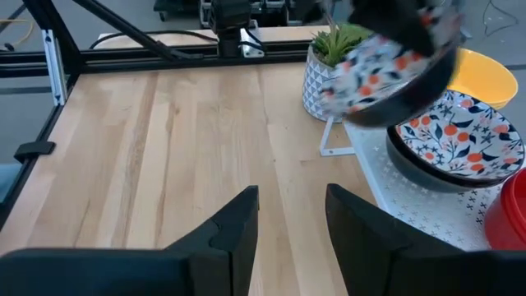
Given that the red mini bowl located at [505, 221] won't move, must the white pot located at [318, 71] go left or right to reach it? Right
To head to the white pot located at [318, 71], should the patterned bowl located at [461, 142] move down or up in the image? Up
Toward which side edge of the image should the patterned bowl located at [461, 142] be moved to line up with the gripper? Left
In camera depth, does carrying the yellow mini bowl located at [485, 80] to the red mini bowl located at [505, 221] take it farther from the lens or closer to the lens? Closer
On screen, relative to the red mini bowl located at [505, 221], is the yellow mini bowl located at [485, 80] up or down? Up
